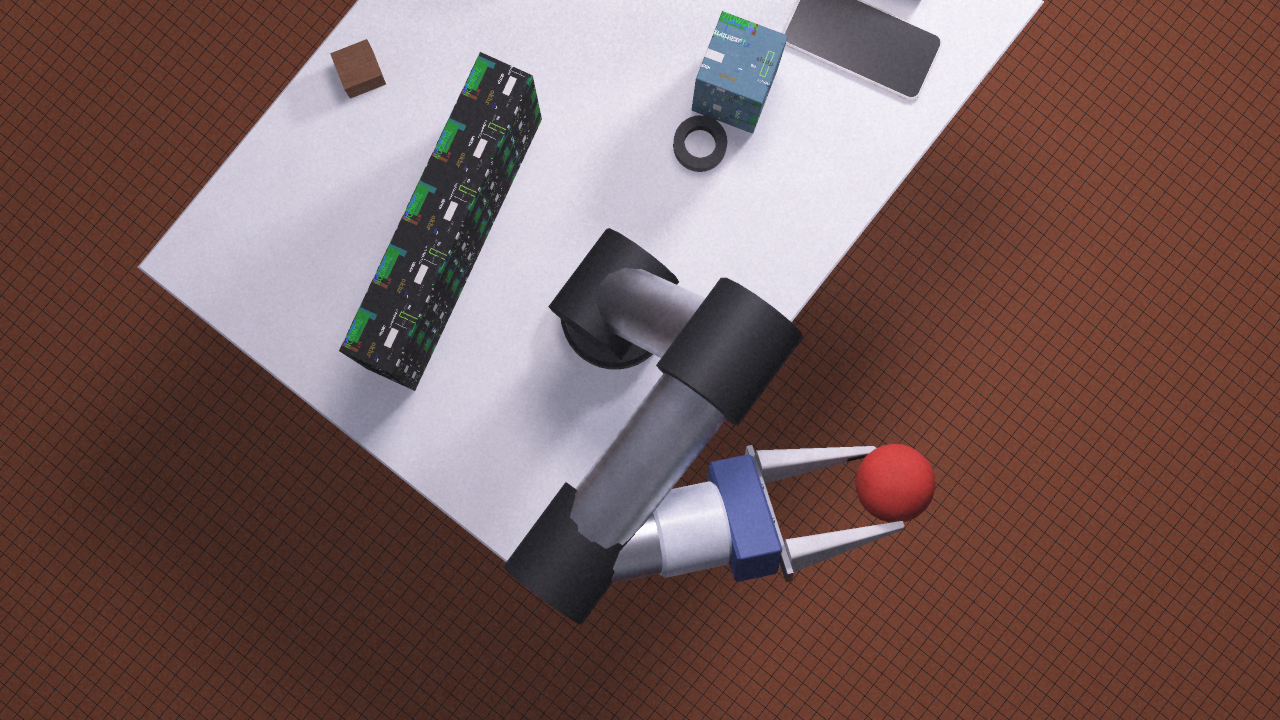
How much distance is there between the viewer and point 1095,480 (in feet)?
8.557

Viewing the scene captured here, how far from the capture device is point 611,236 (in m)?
1.743

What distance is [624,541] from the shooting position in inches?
63.39

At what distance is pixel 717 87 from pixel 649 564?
0.479 meters

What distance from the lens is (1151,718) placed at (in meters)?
2.579

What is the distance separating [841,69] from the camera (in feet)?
6.412

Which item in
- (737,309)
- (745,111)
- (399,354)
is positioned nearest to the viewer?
(737,309)

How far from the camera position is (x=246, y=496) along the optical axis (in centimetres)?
260.1

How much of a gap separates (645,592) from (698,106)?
87.6 centimetres

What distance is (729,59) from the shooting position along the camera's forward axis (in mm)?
1822

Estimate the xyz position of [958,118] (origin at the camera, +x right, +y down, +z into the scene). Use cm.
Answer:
(44.0, -33.3, 265.4)

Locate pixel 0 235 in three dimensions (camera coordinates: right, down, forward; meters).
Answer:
(-0.876, -0.170, 2.633)

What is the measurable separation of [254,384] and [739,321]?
1.241m

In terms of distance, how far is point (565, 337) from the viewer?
6.343 ft

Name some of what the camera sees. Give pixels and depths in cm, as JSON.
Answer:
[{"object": "box", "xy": [738, 72], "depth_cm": 182.1}, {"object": "cube", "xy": [358, 68], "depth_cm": 191.8}]

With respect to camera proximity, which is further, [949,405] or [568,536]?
[949,405]

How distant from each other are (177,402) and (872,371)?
0.946 m

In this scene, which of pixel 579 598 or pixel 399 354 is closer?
pixel 579 598
